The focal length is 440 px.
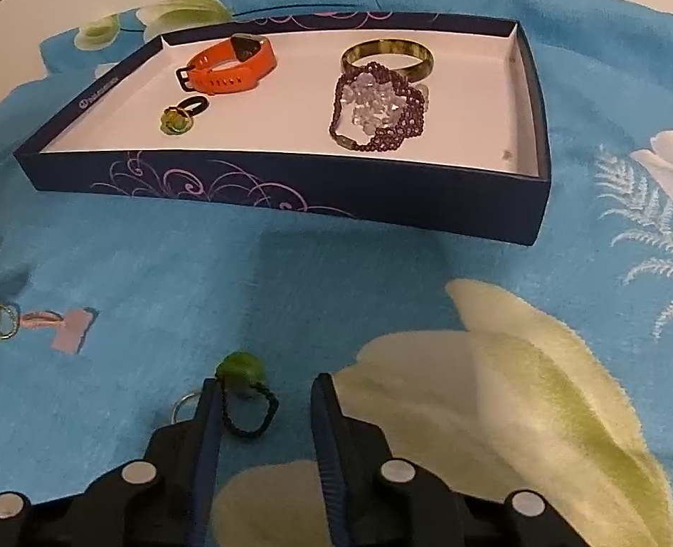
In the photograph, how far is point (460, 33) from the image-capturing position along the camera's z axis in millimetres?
264

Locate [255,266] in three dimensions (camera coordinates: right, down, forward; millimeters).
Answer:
(-32, -3, 168)

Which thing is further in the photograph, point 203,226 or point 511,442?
point 203,226

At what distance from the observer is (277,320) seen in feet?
0.494

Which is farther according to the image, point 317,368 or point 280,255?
point 280,255

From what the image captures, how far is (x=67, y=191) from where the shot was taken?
0.228m

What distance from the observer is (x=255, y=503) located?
0.358ft

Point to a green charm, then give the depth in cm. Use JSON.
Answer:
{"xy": [242, 370], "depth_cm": 12.7}

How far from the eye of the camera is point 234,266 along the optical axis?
17.0 cm

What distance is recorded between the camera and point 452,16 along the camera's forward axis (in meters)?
0.257

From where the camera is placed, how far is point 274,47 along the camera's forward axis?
0.304m

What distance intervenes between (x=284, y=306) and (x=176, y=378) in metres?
0.046

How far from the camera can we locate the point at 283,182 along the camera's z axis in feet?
0.569

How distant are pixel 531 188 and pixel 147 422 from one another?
5.95 inches

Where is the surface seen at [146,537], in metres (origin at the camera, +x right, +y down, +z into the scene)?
(-0.030, 0.044, 0.058)

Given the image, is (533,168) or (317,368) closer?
(317,368)

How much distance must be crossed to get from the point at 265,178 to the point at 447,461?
0.126 m

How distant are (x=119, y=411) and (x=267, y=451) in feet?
0.185
